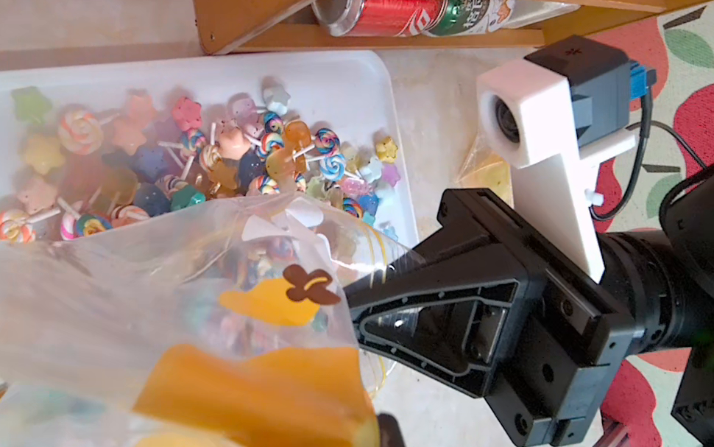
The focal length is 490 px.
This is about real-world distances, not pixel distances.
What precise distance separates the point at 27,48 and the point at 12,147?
6.1 cm

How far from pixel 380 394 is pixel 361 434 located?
42.3cm

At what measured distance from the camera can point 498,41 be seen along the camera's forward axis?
1.950ft

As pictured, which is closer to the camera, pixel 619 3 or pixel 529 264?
pixel 529 264

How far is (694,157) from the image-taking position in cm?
67.3

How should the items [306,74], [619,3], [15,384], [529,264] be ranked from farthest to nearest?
[619,3], [306,74], [15,384], [529,264]

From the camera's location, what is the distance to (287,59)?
40.8 cm

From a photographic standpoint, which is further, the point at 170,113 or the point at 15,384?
the point at 170,113

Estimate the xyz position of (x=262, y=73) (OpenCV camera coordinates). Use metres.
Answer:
(-0.079, -0.117, 0.391)

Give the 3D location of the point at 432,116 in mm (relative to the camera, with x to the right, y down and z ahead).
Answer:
(80, -111, 544)

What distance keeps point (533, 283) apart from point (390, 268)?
0.201 feet

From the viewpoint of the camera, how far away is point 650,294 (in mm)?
247

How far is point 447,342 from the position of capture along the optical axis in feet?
0.833

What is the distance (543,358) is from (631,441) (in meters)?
0.727

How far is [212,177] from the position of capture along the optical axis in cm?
35.6

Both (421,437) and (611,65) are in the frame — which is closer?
(611,65)

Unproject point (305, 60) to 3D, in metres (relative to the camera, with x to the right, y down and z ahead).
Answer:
(-0.047, -0.136, 0.423)

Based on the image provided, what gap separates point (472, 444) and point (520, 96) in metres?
0.478

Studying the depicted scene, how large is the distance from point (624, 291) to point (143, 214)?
26.7 cm

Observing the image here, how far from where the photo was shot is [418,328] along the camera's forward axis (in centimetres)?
25.6

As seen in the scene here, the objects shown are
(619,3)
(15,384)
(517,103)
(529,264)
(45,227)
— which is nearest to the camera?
(517,103)

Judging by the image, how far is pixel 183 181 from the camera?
33.9 centimetres

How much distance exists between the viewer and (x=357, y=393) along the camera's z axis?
0.088 m
